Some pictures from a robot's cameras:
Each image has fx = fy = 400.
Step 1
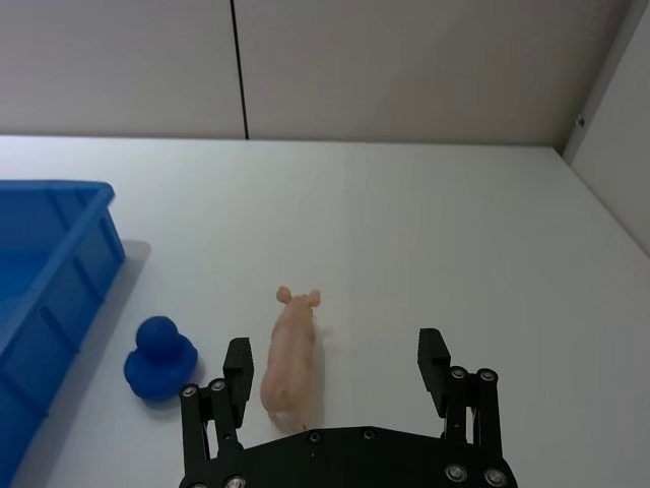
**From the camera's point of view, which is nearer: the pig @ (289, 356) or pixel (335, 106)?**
the pig @ (289, 356)

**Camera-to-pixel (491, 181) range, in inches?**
about 19.2 inches

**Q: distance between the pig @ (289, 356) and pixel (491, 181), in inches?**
about 14.3 inches

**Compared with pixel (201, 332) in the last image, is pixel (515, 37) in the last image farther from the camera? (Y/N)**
Y

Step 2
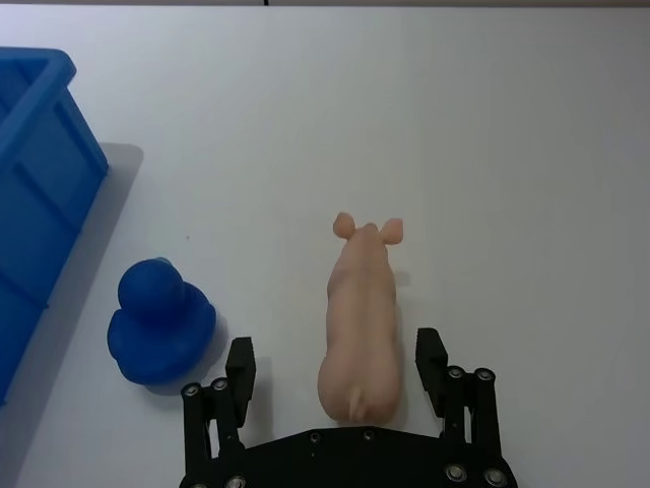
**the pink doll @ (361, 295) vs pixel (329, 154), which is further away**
pixel (329, 154)

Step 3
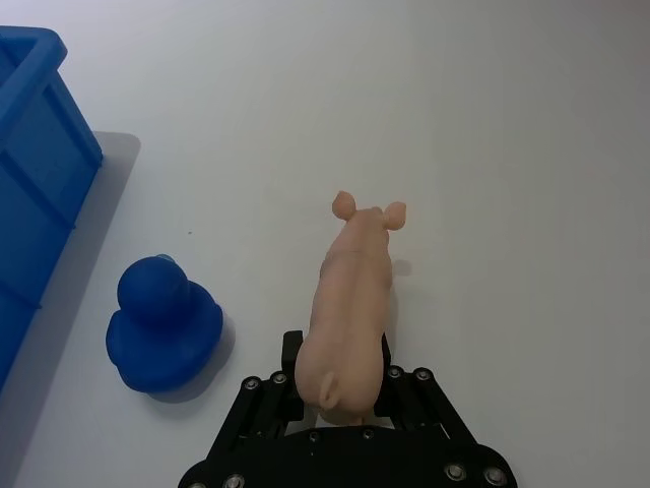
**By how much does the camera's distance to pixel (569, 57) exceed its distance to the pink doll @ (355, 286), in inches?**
about 6.6 inches

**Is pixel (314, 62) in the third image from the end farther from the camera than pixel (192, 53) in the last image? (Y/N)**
Y

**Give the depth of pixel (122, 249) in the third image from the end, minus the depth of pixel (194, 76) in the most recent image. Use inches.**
2.2 inches

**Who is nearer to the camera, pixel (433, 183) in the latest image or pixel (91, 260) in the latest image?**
pixel (91, 260) in the latest image

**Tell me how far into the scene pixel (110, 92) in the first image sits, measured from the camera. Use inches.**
about 20.1 inches

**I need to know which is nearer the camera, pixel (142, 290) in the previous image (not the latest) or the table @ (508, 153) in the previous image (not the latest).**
pixel (142, 290) in the previous image (not the latest)

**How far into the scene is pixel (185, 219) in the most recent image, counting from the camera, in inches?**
about 8.8 inches

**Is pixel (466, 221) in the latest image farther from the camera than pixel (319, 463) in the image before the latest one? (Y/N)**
Y

